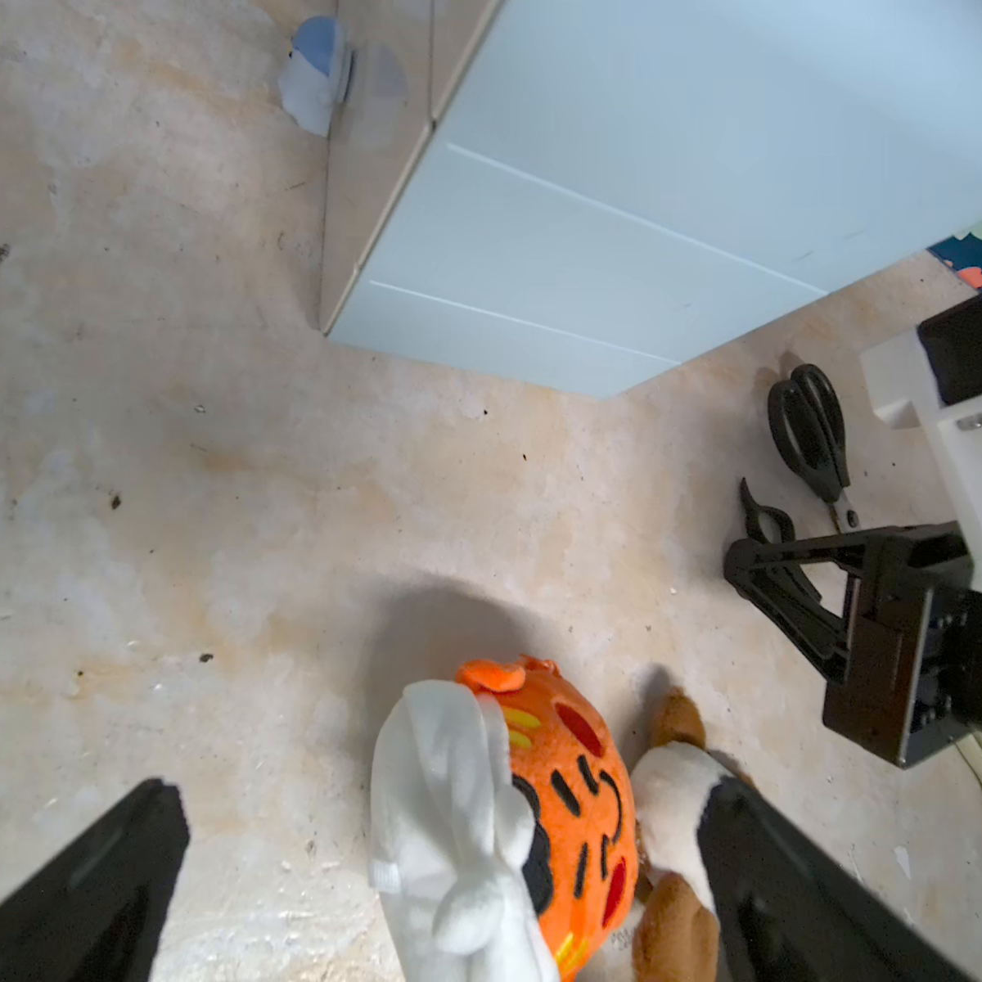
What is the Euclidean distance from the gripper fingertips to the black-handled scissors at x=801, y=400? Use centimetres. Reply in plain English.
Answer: From the end effector fingertips to the black-handled scissors at x=801, y=400 it is 31.4 centimetres.
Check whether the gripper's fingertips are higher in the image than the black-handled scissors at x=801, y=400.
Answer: No.
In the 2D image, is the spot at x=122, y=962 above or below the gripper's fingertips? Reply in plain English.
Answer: In the 2D image, the spot at x=122, y=962 is below the gripper's fingertips.
